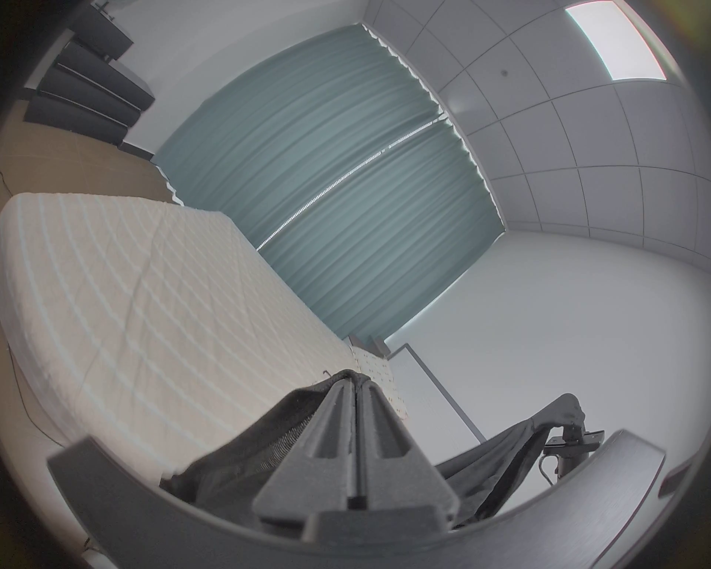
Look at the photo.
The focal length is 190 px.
The estimated depth of the spot at x=521, y=269 from the camera is 1.59 metres.
From the look of it, the spot at x=442, y=171 is 1.83 metres from the camera.
The distance between the camera and the spot at x=406, y=230 comes out to 1.94 metres.
